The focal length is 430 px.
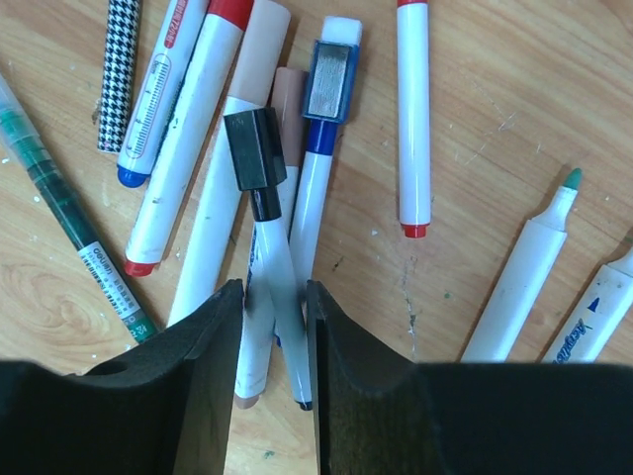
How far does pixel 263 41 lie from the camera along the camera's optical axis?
132 mm

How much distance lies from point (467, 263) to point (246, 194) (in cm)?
8.1

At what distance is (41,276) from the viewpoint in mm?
163

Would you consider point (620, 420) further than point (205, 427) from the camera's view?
No

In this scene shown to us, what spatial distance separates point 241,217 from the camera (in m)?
0.153

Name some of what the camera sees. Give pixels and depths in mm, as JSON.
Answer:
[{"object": "white pen", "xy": [274, 248], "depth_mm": 136}]

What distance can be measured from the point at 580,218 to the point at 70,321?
193 mm

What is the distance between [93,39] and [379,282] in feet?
0.433

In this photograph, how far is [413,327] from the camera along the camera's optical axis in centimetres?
15.9

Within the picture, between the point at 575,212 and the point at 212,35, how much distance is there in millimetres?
132

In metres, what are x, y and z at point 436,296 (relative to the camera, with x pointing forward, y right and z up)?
(0.156, 0.043, -0.021)

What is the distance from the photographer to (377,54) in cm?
13.8

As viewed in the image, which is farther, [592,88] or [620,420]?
[592,88]

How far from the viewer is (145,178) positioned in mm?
145

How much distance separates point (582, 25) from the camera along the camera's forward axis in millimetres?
133

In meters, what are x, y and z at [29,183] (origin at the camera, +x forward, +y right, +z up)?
(0.154, -0.109, 0.021)

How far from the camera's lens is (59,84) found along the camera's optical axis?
145 millimetres

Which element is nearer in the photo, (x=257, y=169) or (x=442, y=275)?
(x=257, y=169)
